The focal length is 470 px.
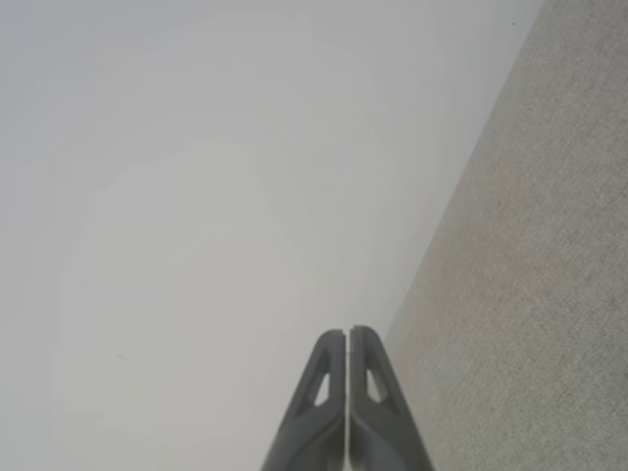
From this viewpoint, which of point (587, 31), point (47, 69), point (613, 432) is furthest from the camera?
point (47, 69)

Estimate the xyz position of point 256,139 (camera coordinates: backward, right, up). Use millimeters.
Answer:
(-534, -63, 107)

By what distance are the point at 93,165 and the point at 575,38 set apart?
461 millimetres

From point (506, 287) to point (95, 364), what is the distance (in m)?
0.55

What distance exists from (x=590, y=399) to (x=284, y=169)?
0.42 m

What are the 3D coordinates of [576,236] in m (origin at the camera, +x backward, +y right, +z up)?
(-0.220, 0.125, 0.000)

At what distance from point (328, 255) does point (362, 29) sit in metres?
0.26

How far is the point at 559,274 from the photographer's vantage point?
223 mm

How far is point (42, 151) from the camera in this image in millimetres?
508

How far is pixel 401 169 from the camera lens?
580 mm

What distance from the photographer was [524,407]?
0.22 m

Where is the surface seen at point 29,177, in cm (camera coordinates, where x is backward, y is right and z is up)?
(-51.9, -30.4, 6.2)

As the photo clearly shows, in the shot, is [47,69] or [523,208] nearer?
[523,208]

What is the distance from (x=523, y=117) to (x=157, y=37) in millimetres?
353

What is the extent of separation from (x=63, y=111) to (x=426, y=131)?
392 mm

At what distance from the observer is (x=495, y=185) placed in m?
0.32

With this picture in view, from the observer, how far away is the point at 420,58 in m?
0.53

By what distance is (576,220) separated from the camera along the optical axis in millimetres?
223

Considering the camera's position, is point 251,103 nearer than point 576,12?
No

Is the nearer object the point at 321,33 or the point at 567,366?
the point at 567,366

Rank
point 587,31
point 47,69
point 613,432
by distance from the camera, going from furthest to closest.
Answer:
point 47,69 → point 587,31 → point 613,432

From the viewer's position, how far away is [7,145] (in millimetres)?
503

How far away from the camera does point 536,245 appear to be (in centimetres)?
25.0
